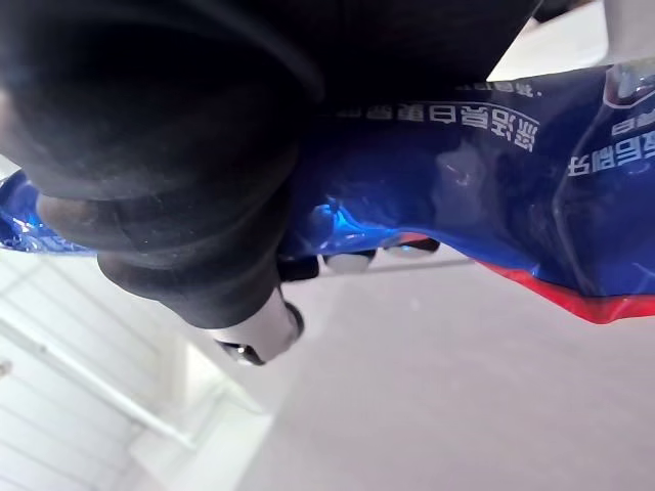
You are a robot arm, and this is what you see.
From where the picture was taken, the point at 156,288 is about 7cm away.
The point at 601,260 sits 8cm from the camera.
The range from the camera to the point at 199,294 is 7cm.
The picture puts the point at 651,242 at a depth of 7cm.
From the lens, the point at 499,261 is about 9cm away.
